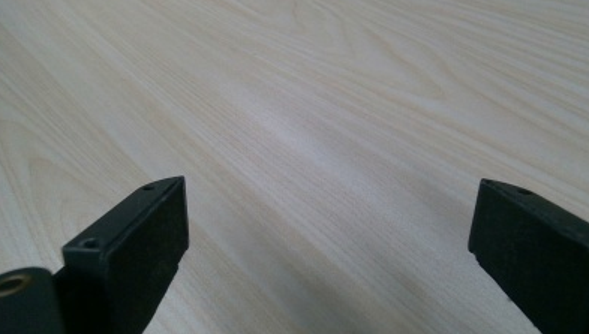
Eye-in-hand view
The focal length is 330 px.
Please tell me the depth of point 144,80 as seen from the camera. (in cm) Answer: around 19.8 cm
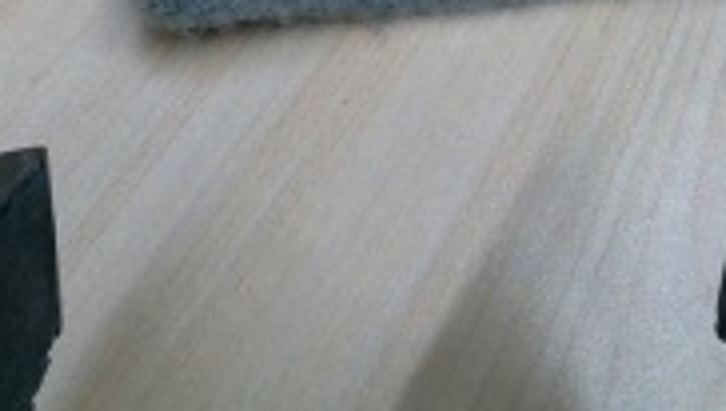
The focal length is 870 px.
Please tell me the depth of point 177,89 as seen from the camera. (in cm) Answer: around 13.0 cm
